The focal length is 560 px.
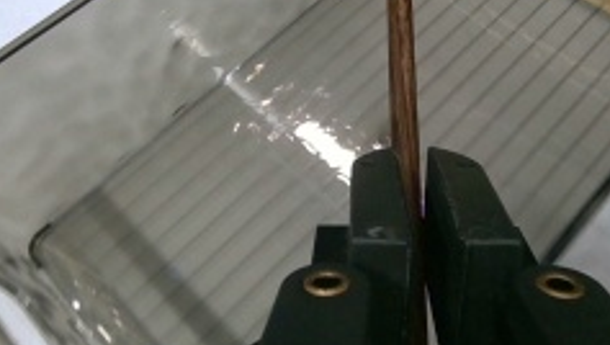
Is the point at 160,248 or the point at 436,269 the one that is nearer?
the point at 436,269

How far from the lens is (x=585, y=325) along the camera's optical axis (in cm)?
5.9

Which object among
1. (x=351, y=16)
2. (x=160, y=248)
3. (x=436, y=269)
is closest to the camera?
(x=436, y=269)

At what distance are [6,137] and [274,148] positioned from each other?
0.306 ft

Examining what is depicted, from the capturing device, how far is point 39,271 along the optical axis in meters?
0.218

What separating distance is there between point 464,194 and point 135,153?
18.2 centimetres

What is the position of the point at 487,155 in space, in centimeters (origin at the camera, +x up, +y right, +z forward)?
(0.7, 7.2, 21.4)

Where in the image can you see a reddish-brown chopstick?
[400, 37]

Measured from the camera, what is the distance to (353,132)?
227 millimetres

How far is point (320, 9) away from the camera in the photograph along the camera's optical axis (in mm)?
256

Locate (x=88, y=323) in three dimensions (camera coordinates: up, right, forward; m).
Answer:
(-0.054, -0.076, 0.209)

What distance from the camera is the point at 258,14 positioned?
23.7 cm

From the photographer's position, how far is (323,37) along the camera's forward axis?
24.9 cm

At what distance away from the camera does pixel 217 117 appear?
0.786 feet

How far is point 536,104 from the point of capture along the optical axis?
221 mm

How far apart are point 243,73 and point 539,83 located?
0.126 meters

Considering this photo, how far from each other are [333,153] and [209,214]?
0.177ft

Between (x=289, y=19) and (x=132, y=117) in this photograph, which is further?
(x=289, y=19)
